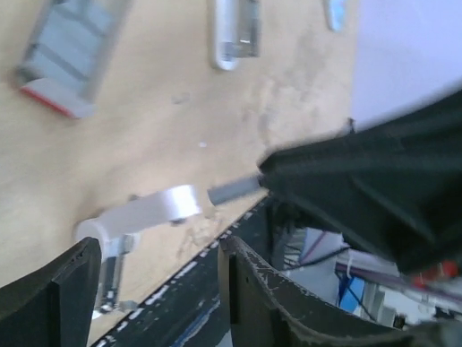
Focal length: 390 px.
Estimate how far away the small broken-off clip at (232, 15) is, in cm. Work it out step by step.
True span ≈ 3.5 cm
Edge pixels: (214, 15), (259, 16)
Span in pixels = √((259 − 214)² + (16 − 15)²) = 45 px
Distance from the camera = focal length × true span ÷ span in pixels = 390 × 3.5 ÷ 45 = 30.3 cm
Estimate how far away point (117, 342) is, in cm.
26.7
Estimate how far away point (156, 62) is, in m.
0.258
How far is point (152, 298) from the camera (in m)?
0.296
